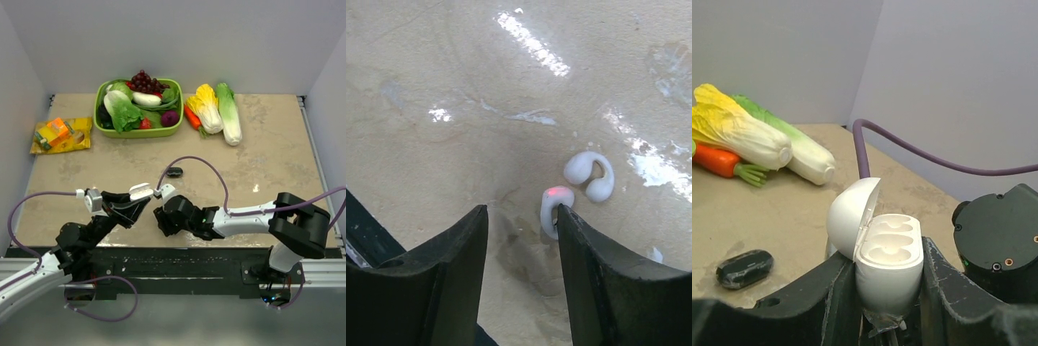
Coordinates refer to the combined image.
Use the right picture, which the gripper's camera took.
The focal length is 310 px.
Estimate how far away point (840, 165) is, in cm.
73.8
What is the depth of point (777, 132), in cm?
53.6
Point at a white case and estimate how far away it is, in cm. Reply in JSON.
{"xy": [889, 238], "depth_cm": 11.7}
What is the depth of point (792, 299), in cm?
7.4
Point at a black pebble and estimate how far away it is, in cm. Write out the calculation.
Pixel: (744, 268)
Endpoints: (739, 255), (751, 284)
Apparent size = sqrt((751 - 739)^2 + (284 - 255)^2) = 31 px
Real size: about 3.7 cm
Depth = focal length * real size / apparent size = 310 * 3.7 / 31 = 37.0 cm
